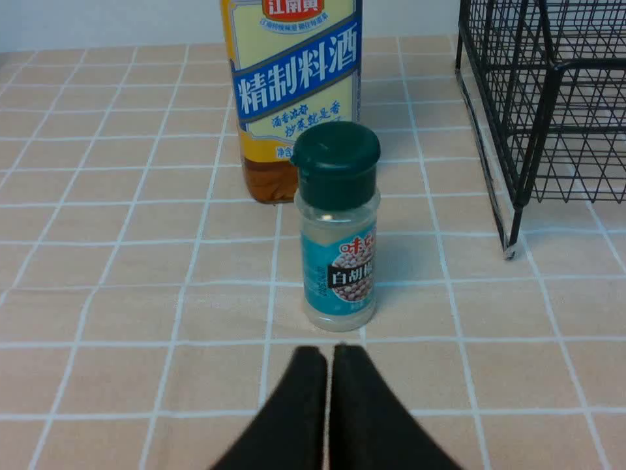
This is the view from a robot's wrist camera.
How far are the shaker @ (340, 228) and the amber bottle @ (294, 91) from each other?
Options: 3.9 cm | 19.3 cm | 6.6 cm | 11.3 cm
11.3 cm
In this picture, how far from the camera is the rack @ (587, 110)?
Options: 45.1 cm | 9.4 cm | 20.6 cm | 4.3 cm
45.1 cm
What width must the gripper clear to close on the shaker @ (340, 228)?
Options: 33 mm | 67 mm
33 mm
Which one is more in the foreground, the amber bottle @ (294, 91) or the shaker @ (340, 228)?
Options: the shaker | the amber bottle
the shaker
